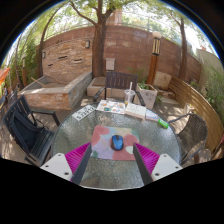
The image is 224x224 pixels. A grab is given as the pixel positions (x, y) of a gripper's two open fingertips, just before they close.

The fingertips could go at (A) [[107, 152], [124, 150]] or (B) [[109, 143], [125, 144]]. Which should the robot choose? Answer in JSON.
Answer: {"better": "B", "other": "slips"}

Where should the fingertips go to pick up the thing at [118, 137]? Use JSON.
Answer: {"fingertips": [[109, 144], [124, 142]]}

